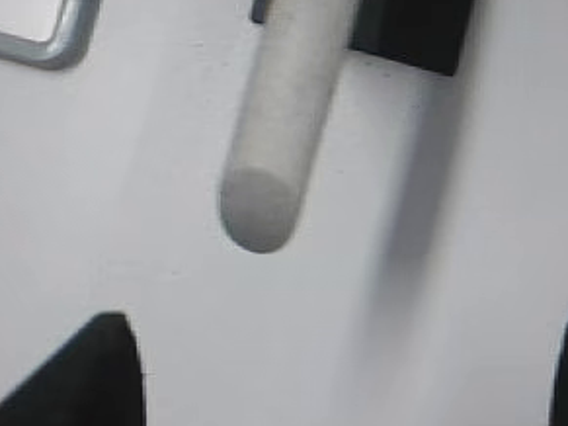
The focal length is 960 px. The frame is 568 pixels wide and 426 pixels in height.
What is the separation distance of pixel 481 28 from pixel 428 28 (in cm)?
2.0

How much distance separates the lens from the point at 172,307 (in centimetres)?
34.8

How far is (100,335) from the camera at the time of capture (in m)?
0.111

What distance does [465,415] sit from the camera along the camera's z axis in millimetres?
337

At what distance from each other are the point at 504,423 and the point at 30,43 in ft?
0.707

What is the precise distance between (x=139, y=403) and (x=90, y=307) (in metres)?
0.237

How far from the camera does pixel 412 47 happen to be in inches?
13.39

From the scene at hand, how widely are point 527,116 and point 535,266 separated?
5.4cm

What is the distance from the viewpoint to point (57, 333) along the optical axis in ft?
1.153

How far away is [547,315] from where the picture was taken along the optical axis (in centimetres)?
33.6

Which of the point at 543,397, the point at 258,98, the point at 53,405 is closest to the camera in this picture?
the point at 53,405

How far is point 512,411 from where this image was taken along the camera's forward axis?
0.336 m

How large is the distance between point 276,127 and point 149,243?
6.25 inches

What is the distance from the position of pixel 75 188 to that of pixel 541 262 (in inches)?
6.69

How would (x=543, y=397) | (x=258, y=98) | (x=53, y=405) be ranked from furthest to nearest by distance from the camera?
(x=543, y=397) → (x=258, y=98) → (x=53, y=405)

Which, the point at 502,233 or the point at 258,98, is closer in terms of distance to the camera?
the point at 258,98

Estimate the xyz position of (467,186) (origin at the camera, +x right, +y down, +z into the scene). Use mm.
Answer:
(66, -9, 340)

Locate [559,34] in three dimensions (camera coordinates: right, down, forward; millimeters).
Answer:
(100, -65, 339)

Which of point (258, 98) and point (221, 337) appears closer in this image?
point (258, 98)

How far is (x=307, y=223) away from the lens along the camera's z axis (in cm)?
34.5

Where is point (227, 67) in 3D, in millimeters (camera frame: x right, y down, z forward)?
(-21, -53, 351)

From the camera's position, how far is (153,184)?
0.351 m
